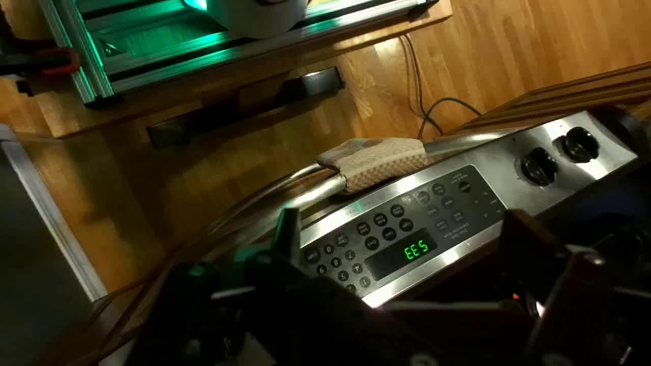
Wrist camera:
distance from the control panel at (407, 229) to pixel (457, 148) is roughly 0.16 m
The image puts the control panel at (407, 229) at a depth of 0.48 m.
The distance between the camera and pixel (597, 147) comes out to 0.52 m.
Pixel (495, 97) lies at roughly 1.44 m from the camera.
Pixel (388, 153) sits 0.58 m from the camera.
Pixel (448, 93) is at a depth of 1.38 m.
